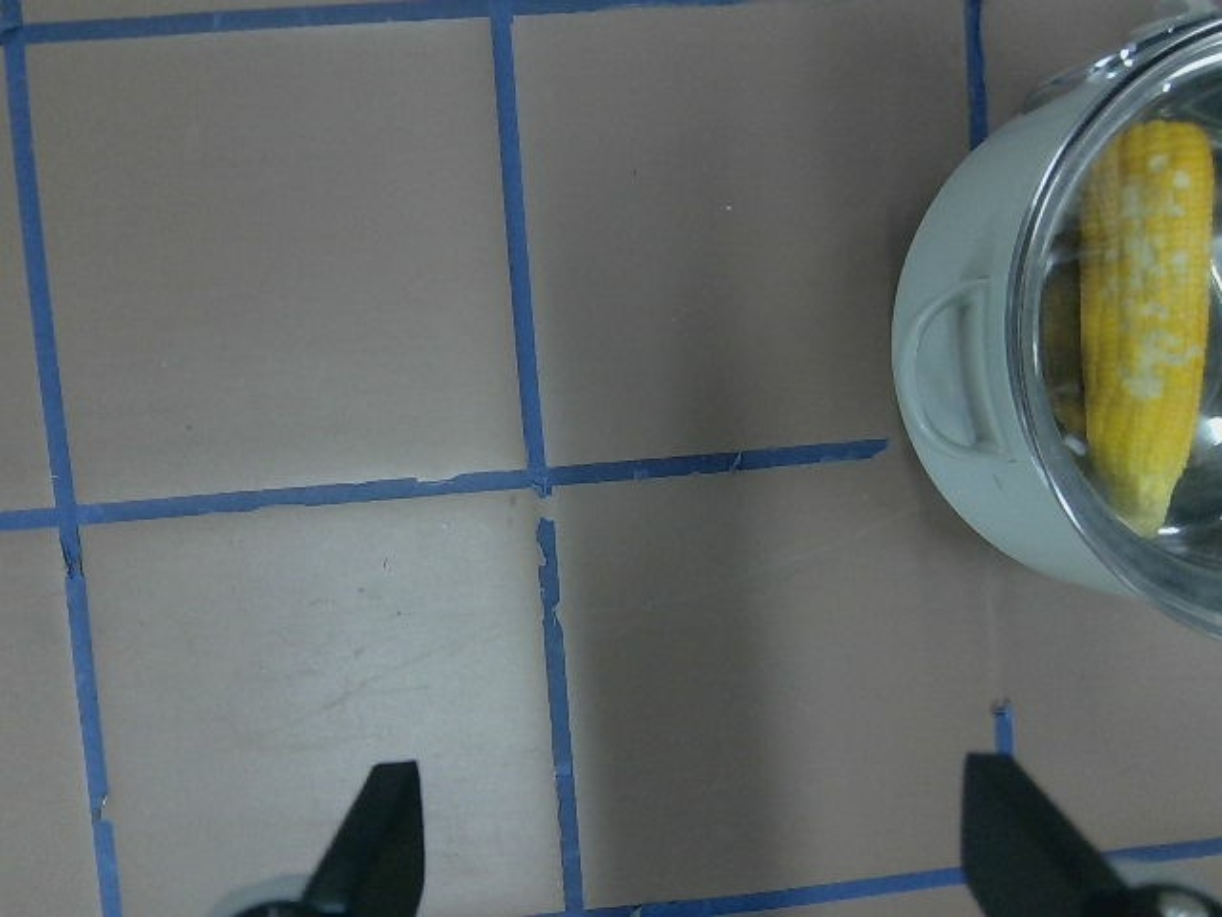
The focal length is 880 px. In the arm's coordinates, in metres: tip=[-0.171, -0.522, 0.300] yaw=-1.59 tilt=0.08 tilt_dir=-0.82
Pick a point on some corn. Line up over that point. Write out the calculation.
Corn: at (1146, 342)
Spot straight below the gripper: (608, 541)
Offset right in the picture: about 0.228 m
Offset up in the picture: about 0.095 m
Picture right, in the arm's axes = (cos(yaw), sin(yaw)) = (cos(-1.59), sin(-1.59)) = (-0.019, -1.000)
Picture up, in the arm's axes = (-sin(yaw), cos(yaw)) = (1.000, -0.019)
Move = offset right * picture right + offset up * picture up = 0.228 * (-0.019, -1.000) + 0.095 * (1.000, -0.019) = (0.091, -0.230) m
New position = tip + move = (-0.171, -0.522) + (0.091, -0.230) = (-0.080, -0.752) m
Length of the move = sqrt(0.091^2 + (-0.230)^2) = 0.247 m
Lined up before the move (within 0.02 m)? 0.247 >= 0.02, so no
